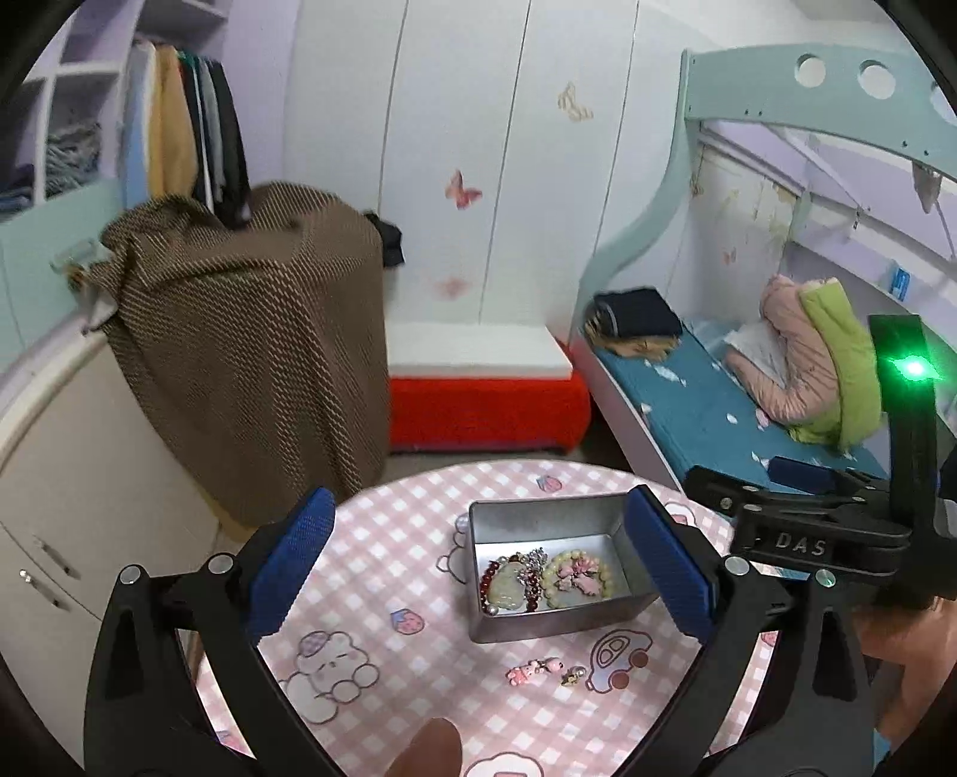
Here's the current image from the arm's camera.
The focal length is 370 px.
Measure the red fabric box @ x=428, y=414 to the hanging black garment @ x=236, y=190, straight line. ~36.9 in
